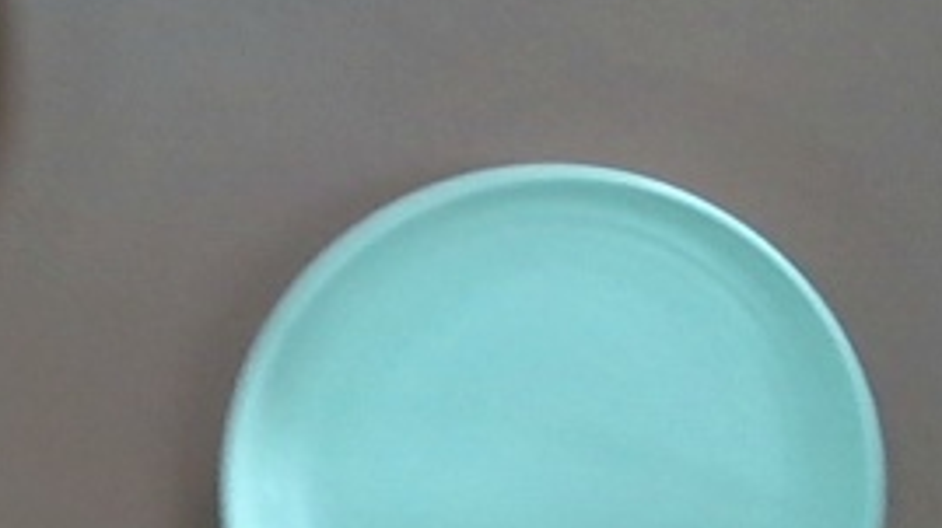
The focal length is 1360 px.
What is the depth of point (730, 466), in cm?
42.8
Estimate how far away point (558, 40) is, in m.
0.413
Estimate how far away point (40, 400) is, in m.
0.438
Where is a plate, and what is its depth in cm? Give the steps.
Location: (555, 456)
Endpoints: (222, 486), (884, 486)
Apparent size = 884 − 222 = 662 px
Physical size ≈ 20.0 cm
Distance = focal length × physical size / apparent size = 1360 × 20.0 / 662 = 41.1 cm
